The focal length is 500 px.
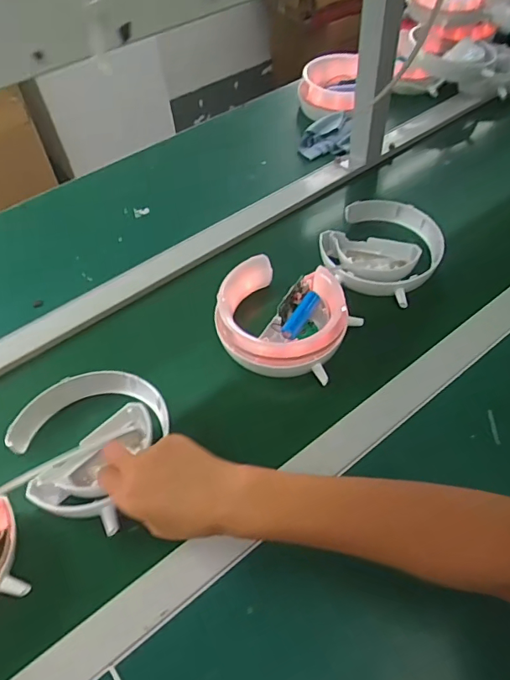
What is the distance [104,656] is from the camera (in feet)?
1.311

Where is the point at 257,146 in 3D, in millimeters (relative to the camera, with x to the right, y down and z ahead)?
(4, -337, 874)

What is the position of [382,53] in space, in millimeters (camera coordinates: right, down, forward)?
(177, -398, 697)

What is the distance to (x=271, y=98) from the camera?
3.090 feet

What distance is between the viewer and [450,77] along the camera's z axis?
1.012 m

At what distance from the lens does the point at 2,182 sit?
57.54 inches

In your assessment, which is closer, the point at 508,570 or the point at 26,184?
the point at 508,570

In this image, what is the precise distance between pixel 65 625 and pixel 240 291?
0.392m

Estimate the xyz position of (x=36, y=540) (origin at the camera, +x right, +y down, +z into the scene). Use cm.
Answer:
(-20.2, 18.5, 46.4)

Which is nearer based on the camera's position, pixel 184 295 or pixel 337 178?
pixel 184 295

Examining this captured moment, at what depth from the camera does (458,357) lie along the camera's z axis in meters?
0.764

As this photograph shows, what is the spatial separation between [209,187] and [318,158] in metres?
0.189

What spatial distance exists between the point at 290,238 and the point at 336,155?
0.203 m

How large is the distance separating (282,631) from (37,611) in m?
0.222

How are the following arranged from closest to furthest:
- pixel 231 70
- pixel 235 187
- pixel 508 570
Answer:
pixel 508 570
pixel 235 187
pixel 231 70

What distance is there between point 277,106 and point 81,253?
0.472m

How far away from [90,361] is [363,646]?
0.436 metres

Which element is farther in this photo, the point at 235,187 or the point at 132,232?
the point at 235,187

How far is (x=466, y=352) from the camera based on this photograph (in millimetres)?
745

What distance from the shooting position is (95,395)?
1.795ft

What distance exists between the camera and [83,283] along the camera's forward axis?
67.3 centimetres

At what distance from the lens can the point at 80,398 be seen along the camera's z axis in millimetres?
541

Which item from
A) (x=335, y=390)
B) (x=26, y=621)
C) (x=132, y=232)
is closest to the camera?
(x=26, y=621)
